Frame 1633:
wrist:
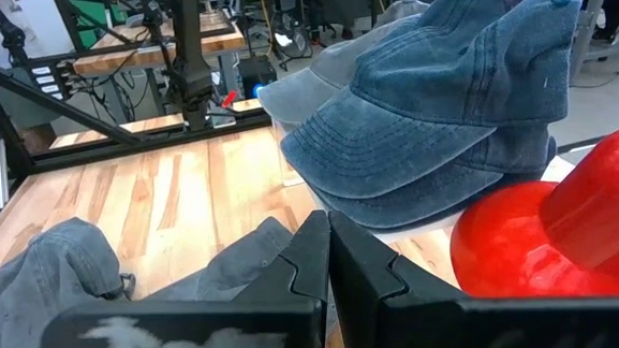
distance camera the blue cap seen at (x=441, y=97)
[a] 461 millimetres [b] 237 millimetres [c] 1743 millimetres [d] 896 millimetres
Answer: b
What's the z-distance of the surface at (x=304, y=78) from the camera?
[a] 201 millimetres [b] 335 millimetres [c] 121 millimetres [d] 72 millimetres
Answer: b
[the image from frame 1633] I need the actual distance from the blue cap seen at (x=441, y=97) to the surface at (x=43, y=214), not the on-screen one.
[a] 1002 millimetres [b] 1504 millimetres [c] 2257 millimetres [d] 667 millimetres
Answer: d
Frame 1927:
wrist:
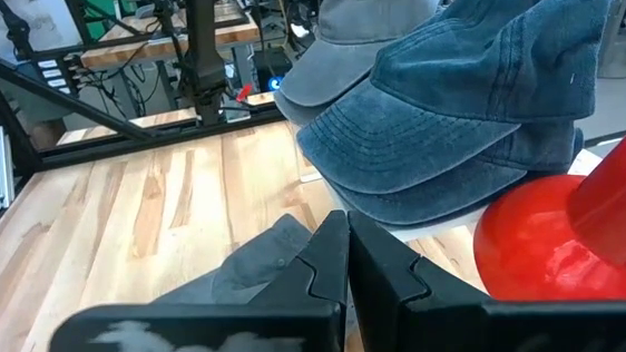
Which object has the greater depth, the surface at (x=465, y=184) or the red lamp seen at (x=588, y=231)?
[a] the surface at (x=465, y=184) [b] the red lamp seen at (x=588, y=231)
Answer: a
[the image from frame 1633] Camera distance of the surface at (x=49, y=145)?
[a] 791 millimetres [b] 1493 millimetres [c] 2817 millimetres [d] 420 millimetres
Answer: a
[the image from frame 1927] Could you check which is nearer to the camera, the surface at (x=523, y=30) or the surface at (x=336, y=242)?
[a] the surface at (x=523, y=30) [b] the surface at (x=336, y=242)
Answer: b
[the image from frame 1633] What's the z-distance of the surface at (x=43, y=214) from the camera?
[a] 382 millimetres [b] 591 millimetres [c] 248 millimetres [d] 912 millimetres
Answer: b
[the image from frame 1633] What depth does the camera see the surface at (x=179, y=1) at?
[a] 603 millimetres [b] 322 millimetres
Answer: a
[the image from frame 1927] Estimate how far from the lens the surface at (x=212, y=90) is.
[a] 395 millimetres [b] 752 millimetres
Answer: b
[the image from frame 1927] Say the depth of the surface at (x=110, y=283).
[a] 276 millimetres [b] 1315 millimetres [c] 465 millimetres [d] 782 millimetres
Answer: c
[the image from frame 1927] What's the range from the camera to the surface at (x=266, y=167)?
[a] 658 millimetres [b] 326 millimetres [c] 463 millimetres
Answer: a
